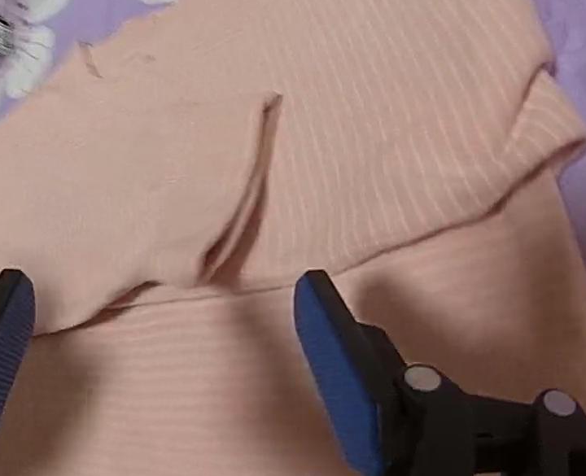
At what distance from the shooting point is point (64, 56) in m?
0.33

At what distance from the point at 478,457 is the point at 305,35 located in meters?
0.18

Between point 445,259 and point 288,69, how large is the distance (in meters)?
0.11

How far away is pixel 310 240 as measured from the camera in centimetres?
16.9

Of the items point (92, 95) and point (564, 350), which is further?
point (92, 95)

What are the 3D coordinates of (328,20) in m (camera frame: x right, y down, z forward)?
(0.019, -0.093, 0.206)

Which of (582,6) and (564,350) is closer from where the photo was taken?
(564,350)

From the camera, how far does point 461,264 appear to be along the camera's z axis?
0.475 feet

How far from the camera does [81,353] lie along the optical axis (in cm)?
21.2

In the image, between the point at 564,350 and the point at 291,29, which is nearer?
the point at 564,350

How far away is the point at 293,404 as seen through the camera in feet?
0.53

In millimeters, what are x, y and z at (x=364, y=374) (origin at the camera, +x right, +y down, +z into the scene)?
(14, 25, 88)

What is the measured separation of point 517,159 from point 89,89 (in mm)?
261

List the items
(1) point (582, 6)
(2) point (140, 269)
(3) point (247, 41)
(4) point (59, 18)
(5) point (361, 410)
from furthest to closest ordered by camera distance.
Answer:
(4) point (59, 18)
(3) point (247, 41)
(2) point (140, 269)
(1) point (582, 6)
(5) point (361, 410)

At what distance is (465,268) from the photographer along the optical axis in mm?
144

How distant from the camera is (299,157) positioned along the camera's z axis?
180mm

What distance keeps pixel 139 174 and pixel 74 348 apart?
0.301 ft

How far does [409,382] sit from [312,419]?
7.8 centimetres

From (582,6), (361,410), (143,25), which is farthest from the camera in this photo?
(143,25)

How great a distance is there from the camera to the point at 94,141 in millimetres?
267

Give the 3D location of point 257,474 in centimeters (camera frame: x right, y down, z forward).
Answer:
(-0.8, 8.0, 15.6)

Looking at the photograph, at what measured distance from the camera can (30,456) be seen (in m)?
0.20

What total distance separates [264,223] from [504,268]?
0.09 metres
